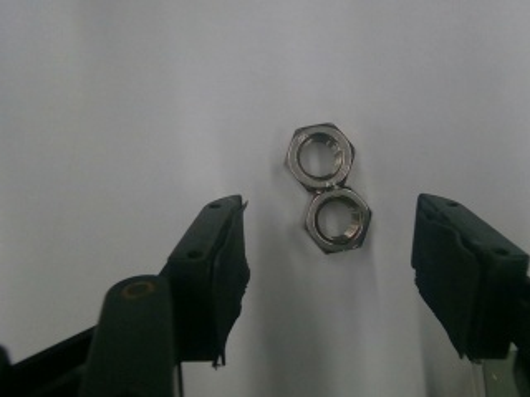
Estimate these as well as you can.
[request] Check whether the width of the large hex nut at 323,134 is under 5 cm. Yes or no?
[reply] Yes
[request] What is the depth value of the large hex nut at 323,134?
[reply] 11.4 cm
